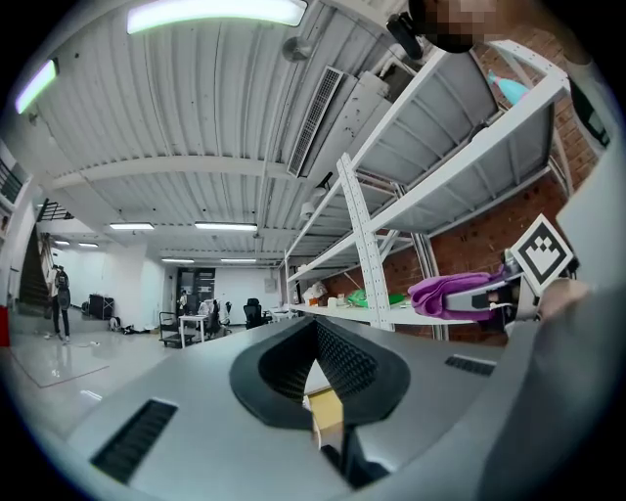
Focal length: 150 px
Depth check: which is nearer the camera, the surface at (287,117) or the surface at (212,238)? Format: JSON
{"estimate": "surface at (287,117)"}
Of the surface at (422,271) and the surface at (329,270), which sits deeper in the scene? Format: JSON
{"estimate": "surface at (329,270)"}
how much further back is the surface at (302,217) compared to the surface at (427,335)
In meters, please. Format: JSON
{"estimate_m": 0.96}
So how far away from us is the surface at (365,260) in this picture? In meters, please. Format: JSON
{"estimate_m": 0.72}
